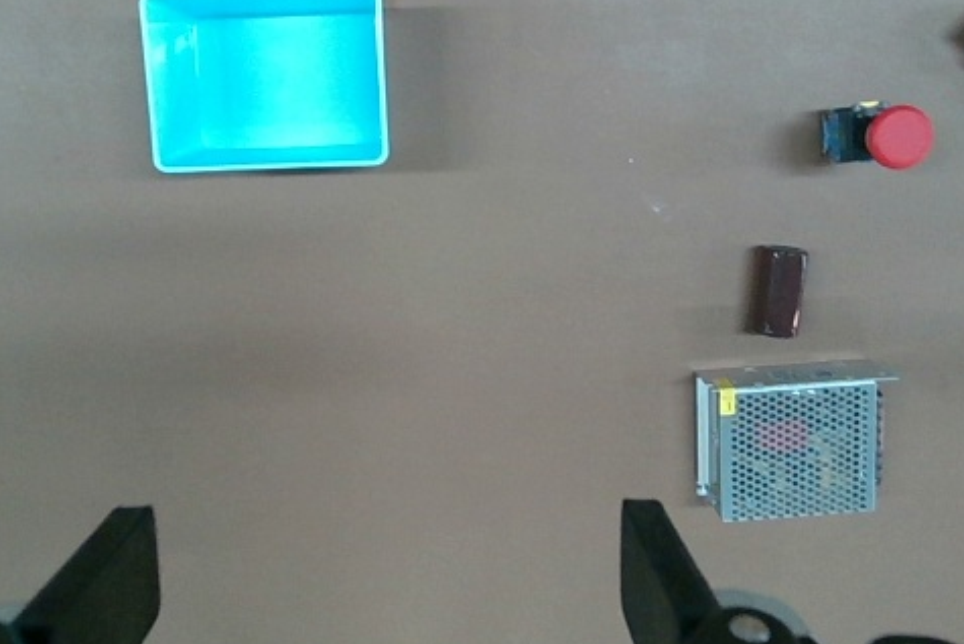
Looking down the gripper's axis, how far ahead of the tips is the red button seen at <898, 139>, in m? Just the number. 0.315
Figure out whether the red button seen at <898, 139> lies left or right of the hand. right
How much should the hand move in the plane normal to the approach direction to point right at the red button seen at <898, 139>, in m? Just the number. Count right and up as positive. 0.284, 0.086
